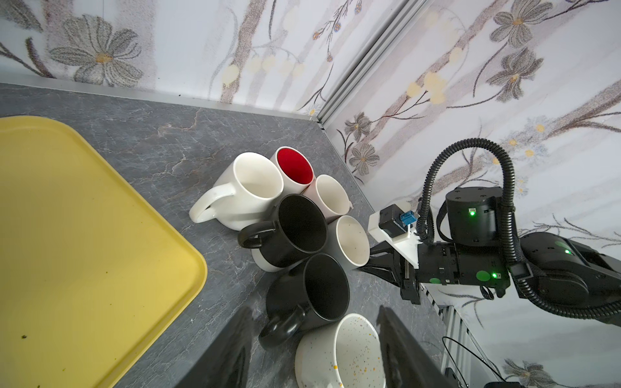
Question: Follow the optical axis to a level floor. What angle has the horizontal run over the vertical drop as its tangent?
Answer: 53 degrees

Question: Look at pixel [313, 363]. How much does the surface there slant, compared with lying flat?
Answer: 83 degrees

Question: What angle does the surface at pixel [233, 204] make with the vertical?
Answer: 6 degrees

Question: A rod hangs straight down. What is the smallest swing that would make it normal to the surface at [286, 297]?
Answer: 89 degrees

